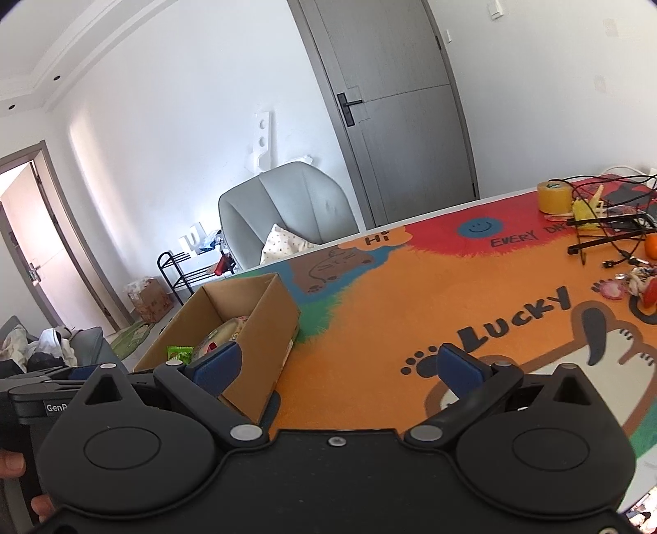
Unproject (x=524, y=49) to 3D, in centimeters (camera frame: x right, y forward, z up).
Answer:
(73.0, 78.7, 86.4)

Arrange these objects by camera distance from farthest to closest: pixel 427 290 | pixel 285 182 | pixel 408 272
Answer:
pixel 285 182 > pixel 408 272 > pixel 427 290

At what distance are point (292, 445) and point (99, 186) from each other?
298.2cm

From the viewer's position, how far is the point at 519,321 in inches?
13.09

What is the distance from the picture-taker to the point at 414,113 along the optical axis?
180.0cm

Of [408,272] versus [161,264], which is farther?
[161,264]

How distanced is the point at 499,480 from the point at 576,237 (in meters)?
0.555

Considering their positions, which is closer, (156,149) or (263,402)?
(263,402)

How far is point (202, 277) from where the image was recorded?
2386 millimetres

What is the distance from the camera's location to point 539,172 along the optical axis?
1.097 m

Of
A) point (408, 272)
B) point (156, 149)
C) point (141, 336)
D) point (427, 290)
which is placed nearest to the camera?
point (427, 290)

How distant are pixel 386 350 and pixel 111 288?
295.2cm

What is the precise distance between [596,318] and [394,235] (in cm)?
44.2

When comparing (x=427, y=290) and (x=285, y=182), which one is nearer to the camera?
(x=427, y=290)

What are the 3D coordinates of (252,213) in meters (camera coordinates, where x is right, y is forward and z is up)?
(-0.299, 1.041, 0.201)

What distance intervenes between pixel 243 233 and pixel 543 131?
1.236 metres

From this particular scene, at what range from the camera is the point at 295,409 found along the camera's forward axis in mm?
336

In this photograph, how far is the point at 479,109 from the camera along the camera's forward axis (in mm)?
1483

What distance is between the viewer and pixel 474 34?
3.574ft

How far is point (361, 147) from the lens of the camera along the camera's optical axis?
1.928m

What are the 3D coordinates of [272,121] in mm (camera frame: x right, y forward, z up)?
(-431, 1827, 984)

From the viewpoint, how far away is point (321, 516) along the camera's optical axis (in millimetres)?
36

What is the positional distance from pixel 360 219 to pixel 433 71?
118.7 centimetres
